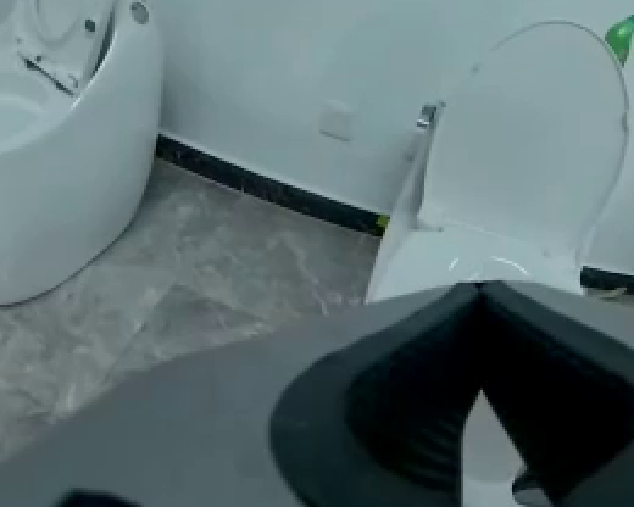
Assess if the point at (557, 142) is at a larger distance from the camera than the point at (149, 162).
no
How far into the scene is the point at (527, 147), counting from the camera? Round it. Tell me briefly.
About 54cm from the camera.
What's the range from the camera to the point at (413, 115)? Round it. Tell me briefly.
About 92cm from the camera.
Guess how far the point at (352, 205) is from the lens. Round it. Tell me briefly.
Around 120cm.
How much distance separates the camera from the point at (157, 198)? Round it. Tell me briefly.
Maybe 121cm.
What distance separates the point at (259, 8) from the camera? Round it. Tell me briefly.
87cm or so.
